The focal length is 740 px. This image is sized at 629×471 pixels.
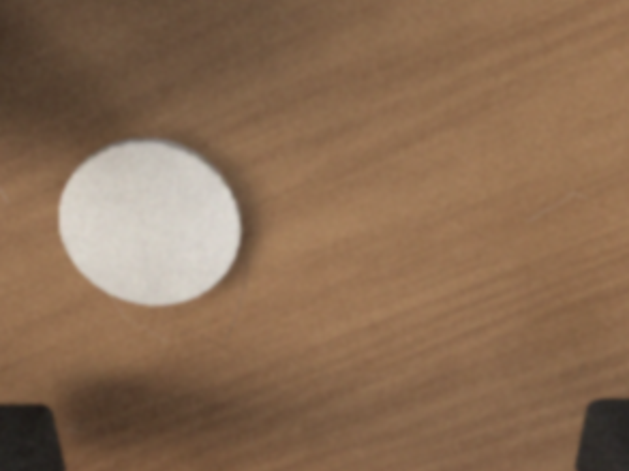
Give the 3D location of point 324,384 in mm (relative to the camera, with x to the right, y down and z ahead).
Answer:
(1, 21, 106)

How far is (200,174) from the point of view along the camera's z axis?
8.9cm

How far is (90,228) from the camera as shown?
91 millimetres

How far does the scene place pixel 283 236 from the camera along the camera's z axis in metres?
0.095

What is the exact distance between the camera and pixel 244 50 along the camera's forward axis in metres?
0.084

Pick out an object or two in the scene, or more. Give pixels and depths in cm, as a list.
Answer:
- coin (150,221): 9.1 cm

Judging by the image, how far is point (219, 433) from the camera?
4.29 inches

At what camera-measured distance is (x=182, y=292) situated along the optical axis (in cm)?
9.6

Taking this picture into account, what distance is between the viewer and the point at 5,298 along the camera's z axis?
0.321ft

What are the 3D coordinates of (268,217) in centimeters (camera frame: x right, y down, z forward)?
(-0.6, -0.2, 9.4)

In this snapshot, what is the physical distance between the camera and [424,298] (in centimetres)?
10.0
